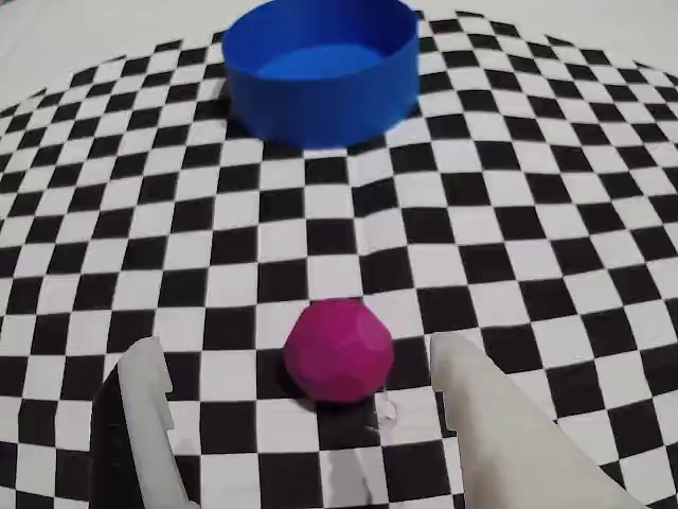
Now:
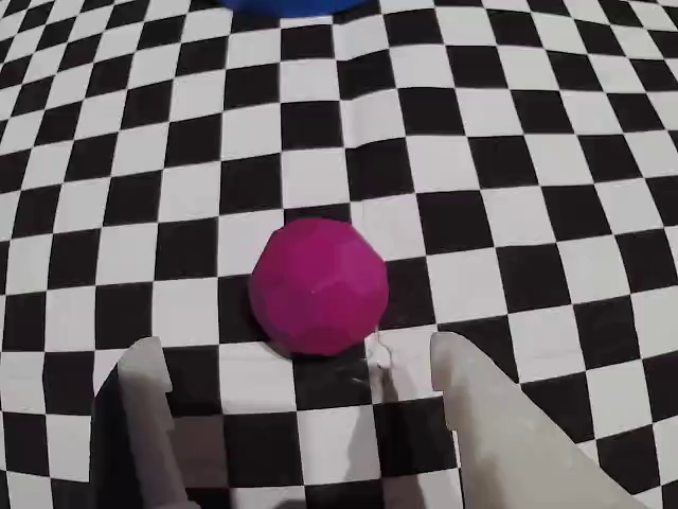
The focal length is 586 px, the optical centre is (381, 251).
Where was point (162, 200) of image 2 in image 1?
[208, 290]
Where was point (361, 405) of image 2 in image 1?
[372, 447]
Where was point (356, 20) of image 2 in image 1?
[366, 153]
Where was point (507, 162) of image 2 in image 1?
[490, 263]
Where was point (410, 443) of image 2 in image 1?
[412, 476]
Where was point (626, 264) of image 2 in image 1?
[590, 336]
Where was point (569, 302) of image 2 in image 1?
[541, 367]
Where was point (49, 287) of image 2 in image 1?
[108, 351]
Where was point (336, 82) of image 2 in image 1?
[351, 203]
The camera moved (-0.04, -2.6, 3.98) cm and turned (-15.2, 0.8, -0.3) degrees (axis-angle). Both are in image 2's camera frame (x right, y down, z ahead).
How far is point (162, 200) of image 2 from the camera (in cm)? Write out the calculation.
In image 1: (208, 290)
Lens distortion: too large to triangulate
Depth by eye: about 17.2 cm
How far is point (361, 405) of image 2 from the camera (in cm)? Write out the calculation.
In image 1: (372, 447)
Lens distortion: too large to triangulate
Depth by eye: about 14.7 cm
